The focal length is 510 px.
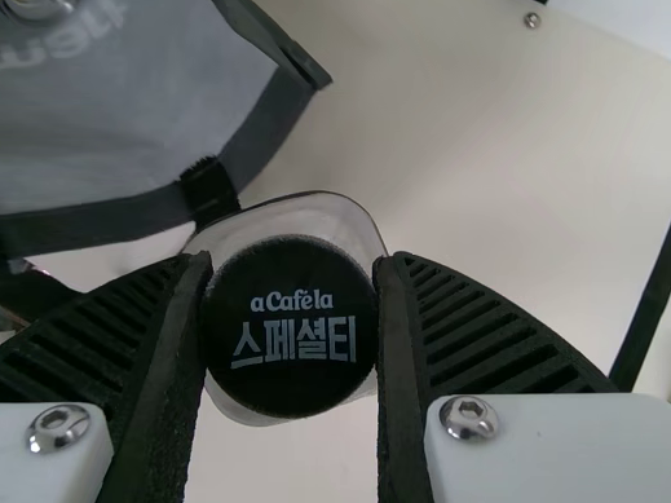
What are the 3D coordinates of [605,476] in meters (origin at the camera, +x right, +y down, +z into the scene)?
(0.030, 0.025, 0.057)

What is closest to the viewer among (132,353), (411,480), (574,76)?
(411,480)

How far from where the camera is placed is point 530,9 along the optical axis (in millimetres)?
409

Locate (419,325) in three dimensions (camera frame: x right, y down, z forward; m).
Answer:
(0.015, 0.013, 0.091)

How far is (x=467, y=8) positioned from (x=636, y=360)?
11.85 inches

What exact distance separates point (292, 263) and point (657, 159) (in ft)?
1.299

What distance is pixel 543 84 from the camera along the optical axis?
1.309 ft

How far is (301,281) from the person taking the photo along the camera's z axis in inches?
3.95

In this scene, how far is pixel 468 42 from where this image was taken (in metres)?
0.404

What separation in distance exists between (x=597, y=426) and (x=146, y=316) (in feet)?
0.246

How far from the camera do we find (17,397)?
0.074 meters

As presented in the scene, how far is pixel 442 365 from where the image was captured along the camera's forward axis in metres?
0.081

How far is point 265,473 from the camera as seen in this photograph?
1.157 ft

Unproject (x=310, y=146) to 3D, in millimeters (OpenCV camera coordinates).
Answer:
(-19, -81, 389)

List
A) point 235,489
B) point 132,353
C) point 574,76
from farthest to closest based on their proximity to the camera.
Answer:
point 574,76 > point 235,489 > point 132,353

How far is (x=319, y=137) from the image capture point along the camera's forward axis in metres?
0.390

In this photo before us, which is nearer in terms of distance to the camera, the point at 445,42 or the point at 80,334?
the point at 80,334

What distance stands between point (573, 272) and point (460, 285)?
1.026 ft

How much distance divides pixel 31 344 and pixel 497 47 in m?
0.410

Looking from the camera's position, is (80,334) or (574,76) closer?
(80,334)

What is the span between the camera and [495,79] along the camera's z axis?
0.399m

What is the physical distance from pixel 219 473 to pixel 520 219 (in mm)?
283

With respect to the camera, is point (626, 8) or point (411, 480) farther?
point (626, 8)
